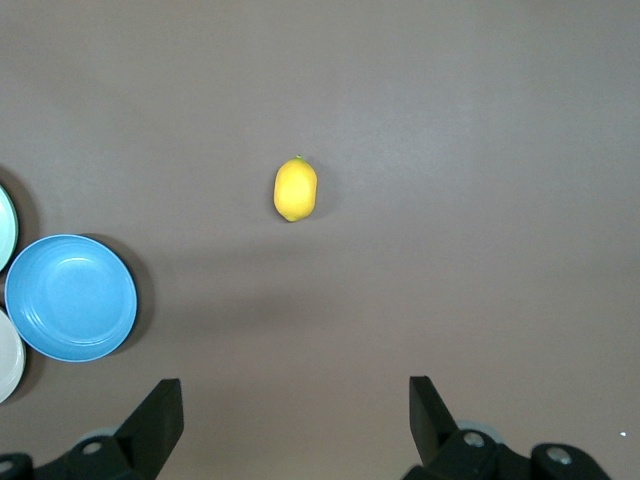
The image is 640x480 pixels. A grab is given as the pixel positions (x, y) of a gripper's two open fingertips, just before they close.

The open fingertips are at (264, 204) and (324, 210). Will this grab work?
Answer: Yes

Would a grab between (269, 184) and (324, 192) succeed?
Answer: Yes

